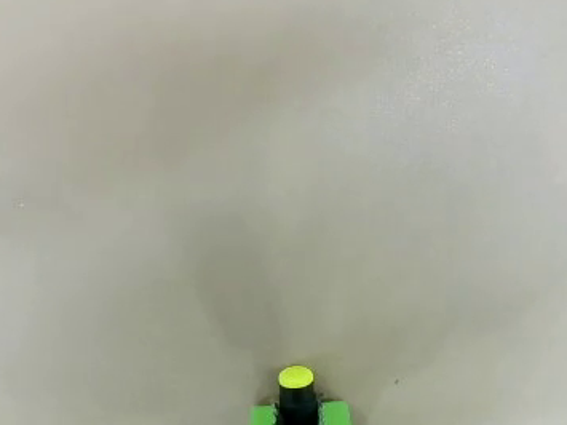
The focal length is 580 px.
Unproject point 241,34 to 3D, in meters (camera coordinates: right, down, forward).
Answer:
(-0.009, -0.042, 0.130)

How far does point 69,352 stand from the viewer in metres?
0.151

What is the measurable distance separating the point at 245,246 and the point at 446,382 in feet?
0.217

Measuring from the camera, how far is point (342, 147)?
13.6 cm

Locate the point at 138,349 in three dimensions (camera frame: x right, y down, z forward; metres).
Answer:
(-0.039, 0.037, 0.150)

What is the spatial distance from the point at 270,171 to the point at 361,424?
0.074 m

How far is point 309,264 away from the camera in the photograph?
0.468 feet

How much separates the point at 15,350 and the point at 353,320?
0.097 m

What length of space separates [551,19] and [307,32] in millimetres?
60

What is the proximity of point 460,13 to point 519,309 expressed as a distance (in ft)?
0.252

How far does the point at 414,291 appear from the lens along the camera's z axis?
0.143 meters

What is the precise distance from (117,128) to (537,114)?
103 millimetres

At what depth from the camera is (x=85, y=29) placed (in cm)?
13.1

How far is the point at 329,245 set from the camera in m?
0.141

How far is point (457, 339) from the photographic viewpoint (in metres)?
0.146

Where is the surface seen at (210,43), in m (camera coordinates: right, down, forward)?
(-0.017, -0.040, 0.131)

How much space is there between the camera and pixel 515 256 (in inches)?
5.52

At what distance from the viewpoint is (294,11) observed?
0.423ft
